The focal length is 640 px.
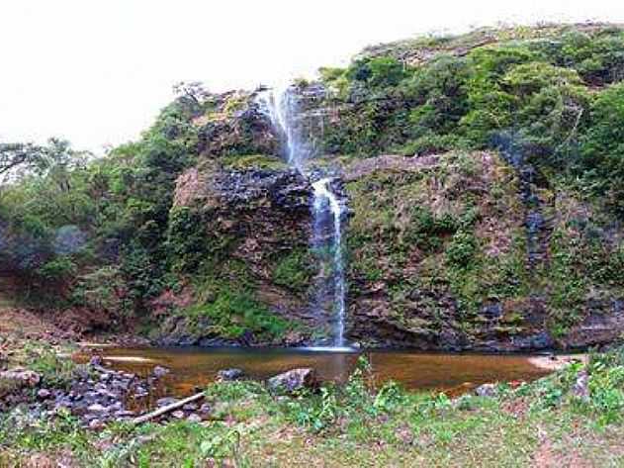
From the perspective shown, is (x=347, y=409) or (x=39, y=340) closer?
(x=347, y=409)

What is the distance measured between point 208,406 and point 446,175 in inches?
693

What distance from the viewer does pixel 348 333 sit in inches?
1053

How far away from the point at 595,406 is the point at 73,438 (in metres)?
7.58

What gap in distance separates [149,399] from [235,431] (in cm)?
817

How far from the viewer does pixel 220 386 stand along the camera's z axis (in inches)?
559

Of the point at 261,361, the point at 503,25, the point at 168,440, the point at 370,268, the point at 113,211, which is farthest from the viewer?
the point at 503,25

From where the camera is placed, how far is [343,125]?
36362 mm

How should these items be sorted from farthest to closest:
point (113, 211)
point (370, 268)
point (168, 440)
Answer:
point (113, 211) → point (370, 268) → point (168, 440)

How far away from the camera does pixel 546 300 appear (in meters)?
24.2

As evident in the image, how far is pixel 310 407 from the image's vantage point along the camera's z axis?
11.3 metres

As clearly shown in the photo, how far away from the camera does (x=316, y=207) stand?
29.5 metres

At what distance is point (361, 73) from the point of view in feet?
125

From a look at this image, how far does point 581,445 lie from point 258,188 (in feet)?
76.4

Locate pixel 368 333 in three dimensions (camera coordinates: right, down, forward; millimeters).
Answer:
(2324, 4112, 26329)

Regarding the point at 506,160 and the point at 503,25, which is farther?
the point at 503,25

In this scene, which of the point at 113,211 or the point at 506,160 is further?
the point at 113,211

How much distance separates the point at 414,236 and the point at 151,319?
13.2 meters

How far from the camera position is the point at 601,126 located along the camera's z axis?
25844 millimetres

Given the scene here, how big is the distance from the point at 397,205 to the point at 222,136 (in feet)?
40.7

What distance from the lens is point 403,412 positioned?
1057 cm

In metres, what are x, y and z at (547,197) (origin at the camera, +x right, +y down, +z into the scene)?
(9.83, -1.53, 26.40)

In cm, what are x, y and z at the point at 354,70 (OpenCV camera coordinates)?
(258, -988, 3877)
